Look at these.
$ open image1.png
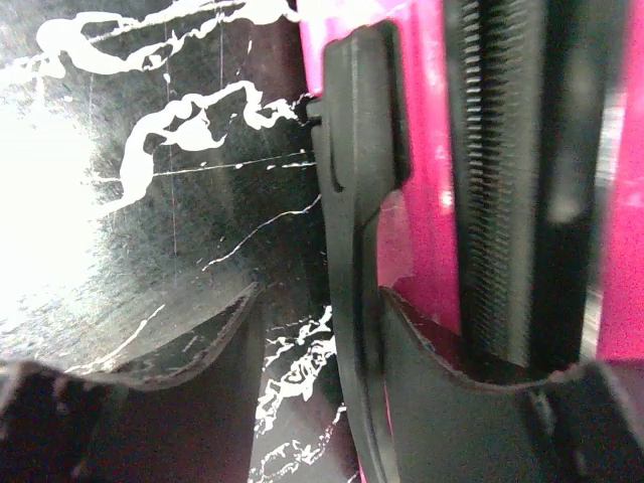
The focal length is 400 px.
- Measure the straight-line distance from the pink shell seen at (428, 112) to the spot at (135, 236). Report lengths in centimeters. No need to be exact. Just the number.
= 12
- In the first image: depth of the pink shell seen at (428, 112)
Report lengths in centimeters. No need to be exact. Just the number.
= 11
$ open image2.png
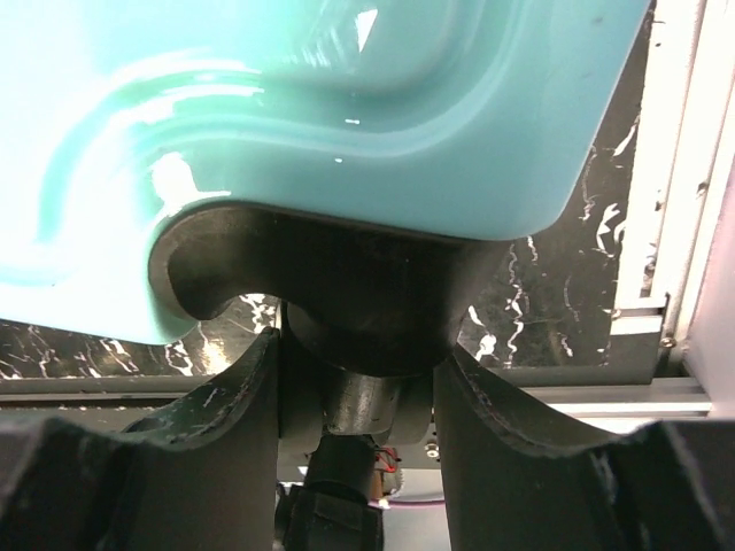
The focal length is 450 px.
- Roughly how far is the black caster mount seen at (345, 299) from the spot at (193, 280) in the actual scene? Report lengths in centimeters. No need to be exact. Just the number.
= 3
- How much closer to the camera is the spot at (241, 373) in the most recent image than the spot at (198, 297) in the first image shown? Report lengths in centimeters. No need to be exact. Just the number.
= 8
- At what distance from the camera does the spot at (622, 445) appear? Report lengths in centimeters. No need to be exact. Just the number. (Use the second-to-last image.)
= 3
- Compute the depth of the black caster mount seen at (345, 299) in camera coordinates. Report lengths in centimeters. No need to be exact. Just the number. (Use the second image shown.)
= 9
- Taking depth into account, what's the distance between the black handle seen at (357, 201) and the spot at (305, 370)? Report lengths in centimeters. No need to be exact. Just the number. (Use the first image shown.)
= 13
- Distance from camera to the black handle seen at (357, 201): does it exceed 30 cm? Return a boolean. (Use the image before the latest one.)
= false
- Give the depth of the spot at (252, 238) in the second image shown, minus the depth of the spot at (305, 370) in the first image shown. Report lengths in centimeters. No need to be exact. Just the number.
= -13
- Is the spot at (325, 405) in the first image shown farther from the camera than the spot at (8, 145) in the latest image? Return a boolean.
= true
